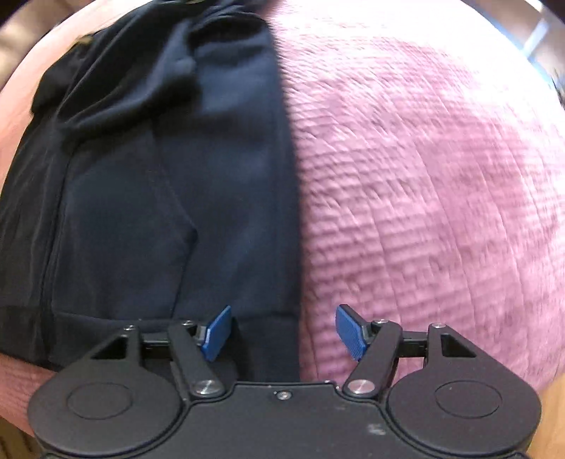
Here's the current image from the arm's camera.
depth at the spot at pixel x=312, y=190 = 19 centimetres.
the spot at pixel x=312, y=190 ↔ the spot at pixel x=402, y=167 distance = 8 centimetres.
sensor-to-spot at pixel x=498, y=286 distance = 16 centimetres.
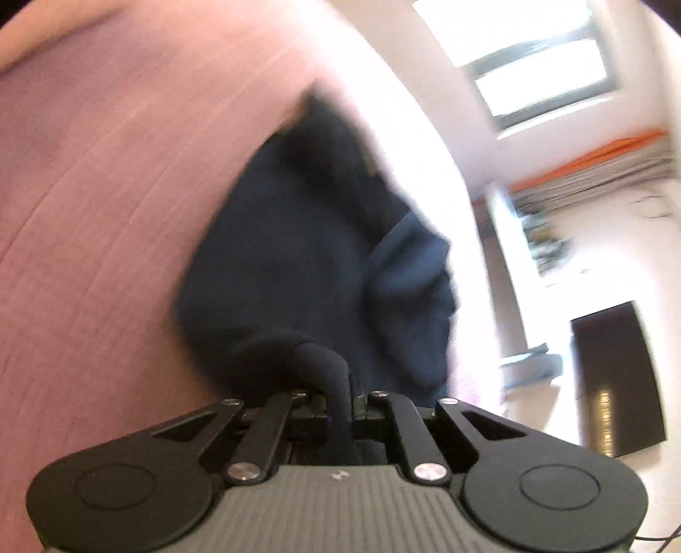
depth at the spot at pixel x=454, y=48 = 150 centimetres.
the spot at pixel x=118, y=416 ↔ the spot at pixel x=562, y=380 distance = 234 centimetres.
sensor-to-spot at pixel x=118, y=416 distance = 15 centimetres.
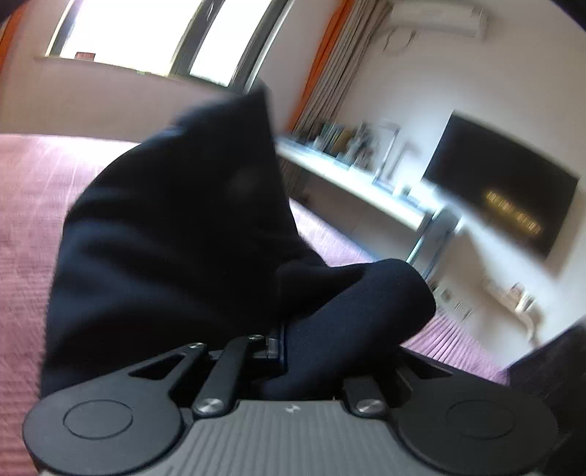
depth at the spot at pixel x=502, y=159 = 125 centimetres.
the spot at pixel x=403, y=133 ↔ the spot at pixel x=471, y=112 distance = 59 centimetres.
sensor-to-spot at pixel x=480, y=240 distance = 147 centimetres.
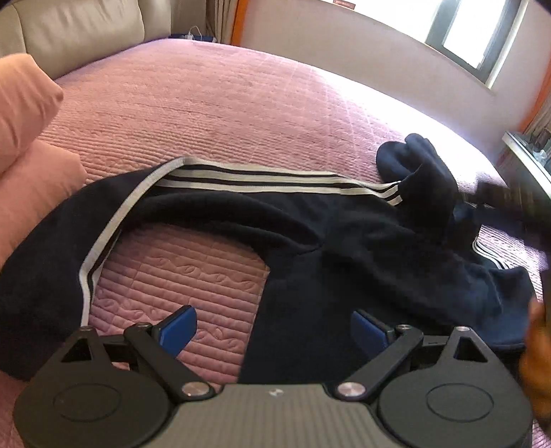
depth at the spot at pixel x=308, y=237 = 31 centimetres.
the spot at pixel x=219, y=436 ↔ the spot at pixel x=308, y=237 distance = 28 centimetres.
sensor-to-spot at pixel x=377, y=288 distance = 29 centimetres.
